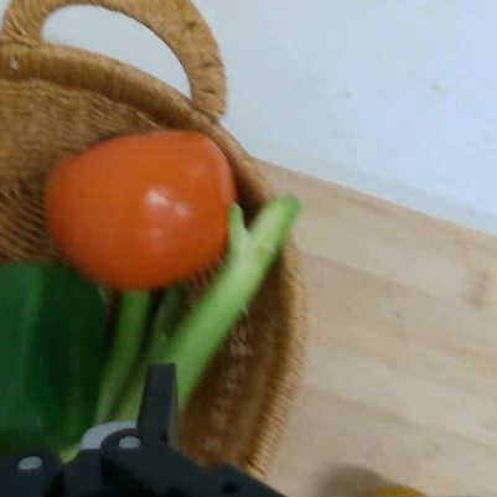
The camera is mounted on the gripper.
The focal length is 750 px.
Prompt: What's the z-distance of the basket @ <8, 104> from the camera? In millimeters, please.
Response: Estimated at 378mm.

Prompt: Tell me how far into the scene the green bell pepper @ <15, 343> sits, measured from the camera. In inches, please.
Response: I'd say 12.0in.

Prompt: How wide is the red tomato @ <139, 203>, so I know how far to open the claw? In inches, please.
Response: 3.2in or so.

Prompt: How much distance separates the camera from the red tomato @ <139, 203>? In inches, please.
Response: It's 11.9in away.

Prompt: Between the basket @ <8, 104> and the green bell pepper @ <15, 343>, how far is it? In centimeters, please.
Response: 13.8cm or so.

